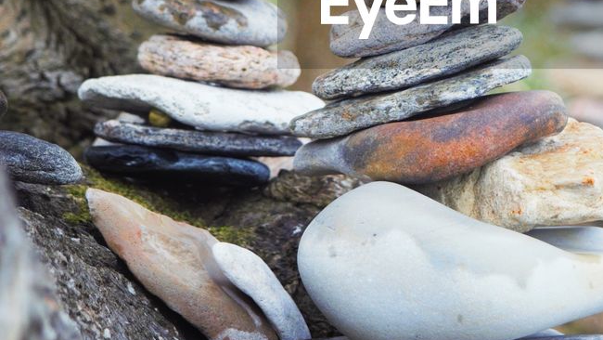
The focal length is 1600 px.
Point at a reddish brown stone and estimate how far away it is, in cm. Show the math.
Location: (440, 139)
Edges: (295, 168), (566, 113)
Size in pixels = √((566 - 295)² + (168 - 113)²) = 277 px
Real size ≈ 10.5 cm
Depth = focal length × real size / size in pixels = 1600 × 10.5 / 277 = 60.6 cm
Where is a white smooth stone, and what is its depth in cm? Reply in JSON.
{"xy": [454, 274], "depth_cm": 55.8}
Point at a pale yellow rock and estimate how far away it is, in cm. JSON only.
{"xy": [555, 182], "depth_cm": 59.5}
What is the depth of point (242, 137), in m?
0.70
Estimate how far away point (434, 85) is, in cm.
61.1
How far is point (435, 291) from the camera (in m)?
0.56
